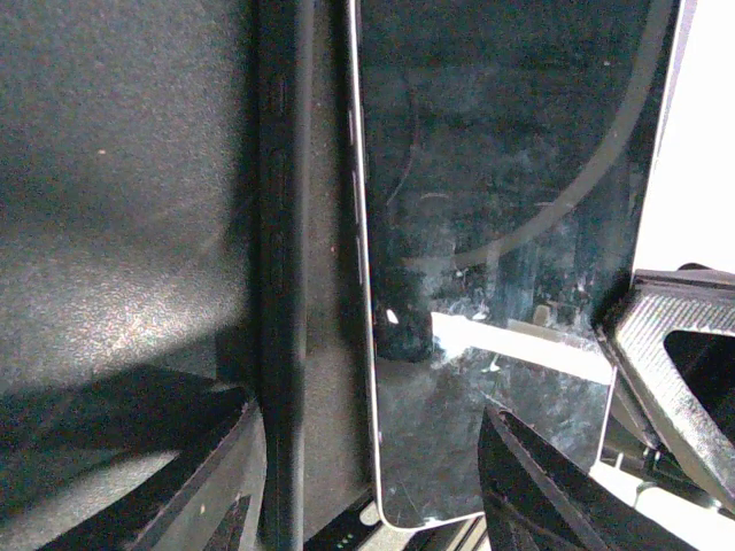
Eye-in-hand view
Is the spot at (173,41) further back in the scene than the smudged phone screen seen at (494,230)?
no
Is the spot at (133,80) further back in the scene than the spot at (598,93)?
no
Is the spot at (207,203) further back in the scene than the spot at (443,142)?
no
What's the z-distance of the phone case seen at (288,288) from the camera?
0.087 m
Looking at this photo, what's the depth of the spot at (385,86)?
0.090 m
